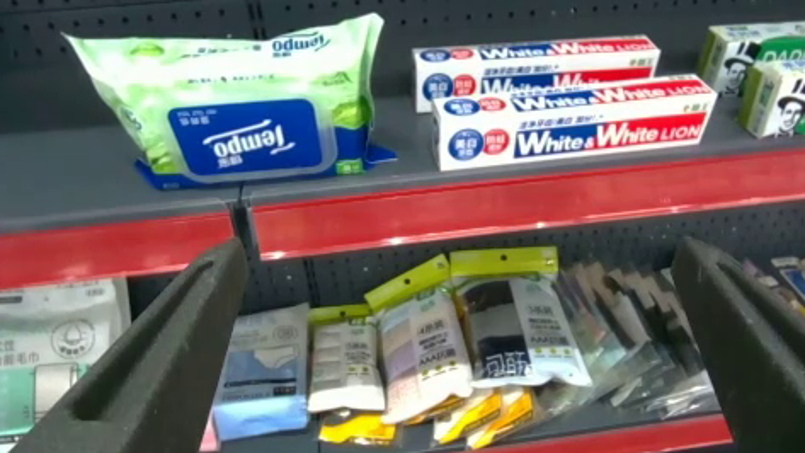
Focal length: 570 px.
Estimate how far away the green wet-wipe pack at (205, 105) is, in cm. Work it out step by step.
True size ~ 16.4 cm
Edge pixels: (117, 112), (369, 94)
Size in the image = sqrt((369 - 117)**2 + (112 - 94)**2) = 253 px
Distance = focal length * true size / size in the image = 570 * 16.4 / 253 = 36.9 cm
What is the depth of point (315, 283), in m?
0.831
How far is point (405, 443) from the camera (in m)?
0.709
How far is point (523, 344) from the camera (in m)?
0.689
